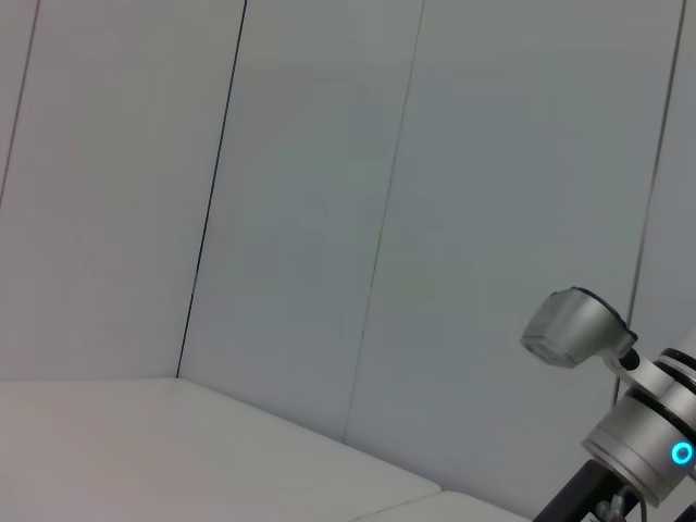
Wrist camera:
Can you tell how far pixel 310,48 is from the camera?
A) 128.0 inches B) 64.0 inches C) 45.3 inches D) 90.5 inches
C
Could you estimate how far pixel 45,123 is from the camera?
A) 23.6 inches B) 102.0 inches C) 38.4 inches D) 62.6 inches
C
Find the distance between pixel 284,302 and the camera.
A) 82.2 inches B) 43.8 inches
B
